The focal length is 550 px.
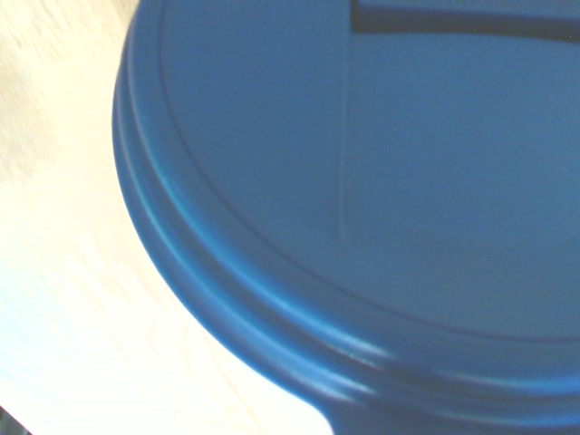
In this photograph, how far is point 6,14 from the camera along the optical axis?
0.252 metres

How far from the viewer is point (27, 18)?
25.4cm

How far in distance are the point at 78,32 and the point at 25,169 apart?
0.294 feet

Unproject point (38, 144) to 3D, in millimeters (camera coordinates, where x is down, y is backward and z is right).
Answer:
(-36, -297, -135)

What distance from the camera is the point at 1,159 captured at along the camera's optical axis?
0.301 metres

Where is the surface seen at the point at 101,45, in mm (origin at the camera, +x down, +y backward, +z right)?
(-80, -265, -91)

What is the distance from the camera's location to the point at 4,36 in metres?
0.258

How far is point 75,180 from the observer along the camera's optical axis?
0.315 m

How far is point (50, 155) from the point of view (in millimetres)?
303

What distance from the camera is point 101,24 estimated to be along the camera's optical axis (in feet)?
0.848

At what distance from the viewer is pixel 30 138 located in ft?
0.965
